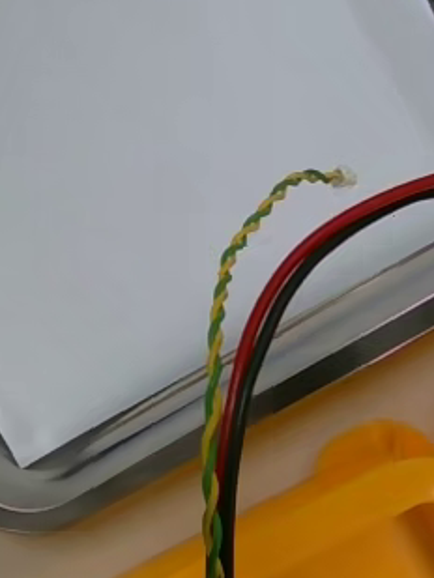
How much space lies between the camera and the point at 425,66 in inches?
10.47

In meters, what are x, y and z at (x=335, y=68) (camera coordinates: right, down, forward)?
(0.041, -0.075, 0.267)

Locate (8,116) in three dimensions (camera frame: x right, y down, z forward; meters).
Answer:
(-0.073, -0.060, 0.272)

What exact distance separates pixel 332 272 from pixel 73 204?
3.81 inches

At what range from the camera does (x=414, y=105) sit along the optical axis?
0.877 feet

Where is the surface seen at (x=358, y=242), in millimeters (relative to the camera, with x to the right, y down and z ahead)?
(51, -16, 273)

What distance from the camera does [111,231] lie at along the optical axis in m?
0.275

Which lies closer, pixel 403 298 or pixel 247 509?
pixel 403 298

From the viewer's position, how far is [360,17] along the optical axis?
0.869 feet

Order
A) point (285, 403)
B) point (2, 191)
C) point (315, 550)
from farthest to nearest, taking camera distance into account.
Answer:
point (2, 191)
point (285, 403)
point (315, 550)

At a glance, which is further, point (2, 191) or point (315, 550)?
point (2, 191)

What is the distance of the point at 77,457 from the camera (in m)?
0.279

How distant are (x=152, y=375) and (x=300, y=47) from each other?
5.02 inches

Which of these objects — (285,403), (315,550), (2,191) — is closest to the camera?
(315,550)

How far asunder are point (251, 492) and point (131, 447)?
0.178ft

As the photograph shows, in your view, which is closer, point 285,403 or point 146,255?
point 285,403

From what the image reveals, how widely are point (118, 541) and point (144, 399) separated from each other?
0.203 ft

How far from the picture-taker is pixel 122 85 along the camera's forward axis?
0.269 m

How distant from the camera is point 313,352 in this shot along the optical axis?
0.842 feet

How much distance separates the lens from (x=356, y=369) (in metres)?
0.250

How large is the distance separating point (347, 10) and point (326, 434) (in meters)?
0.152

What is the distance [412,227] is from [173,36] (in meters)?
0.107

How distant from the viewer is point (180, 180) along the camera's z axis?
0.894ft
